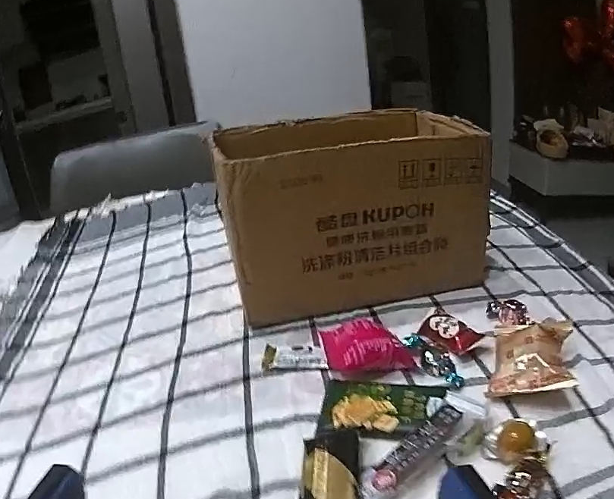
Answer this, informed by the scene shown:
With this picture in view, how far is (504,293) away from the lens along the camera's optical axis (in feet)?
1.40

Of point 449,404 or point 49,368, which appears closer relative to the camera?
point 449,404

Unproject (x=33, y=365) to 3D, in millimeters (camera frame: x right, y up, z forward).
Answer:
(-261, -102, 382)

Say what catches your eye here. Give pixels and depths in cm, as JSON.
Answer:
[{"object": "pink bag", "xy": [362, 349], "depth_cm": 32.0}, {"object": "tan bag", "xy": [530, 360], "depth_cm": 29.4}, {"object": "open cardboard box", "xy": [354, 216], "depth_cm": 37.4}, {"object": "yellow jelly", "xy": [511, 437], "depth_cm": 25.6}, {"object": "green chip bag", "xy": [377, 409], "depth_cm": 29.1}]

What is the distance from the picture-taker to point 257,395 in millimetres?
327

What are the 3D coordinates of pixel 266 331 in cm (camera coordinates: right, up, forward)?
(-3.5, -7.1, 40.0)

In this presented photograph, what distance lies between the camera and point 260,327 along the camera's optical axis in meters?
0.41

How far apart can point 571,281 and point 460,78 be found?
306.2 cm

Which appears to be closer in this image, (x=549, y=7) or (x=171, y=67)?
(x=171, y=67)

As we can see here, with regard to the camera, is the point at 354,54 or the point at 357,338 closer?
the point at 357,338

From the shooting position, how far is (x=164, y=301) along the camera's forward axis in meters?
0.47

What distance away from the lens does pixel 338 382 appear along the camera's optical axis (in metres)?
0.33

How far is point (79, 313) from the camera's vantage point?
462 mm

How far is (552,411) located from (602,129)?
270.0cm

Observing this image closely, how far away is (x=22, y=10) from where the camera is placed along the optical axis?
285.1cm

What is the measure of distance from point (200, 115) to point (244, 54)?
0.840 ft

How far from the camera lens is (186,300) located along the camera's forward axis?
0.46 metres

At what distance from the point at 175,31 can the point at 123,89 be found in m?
0.41
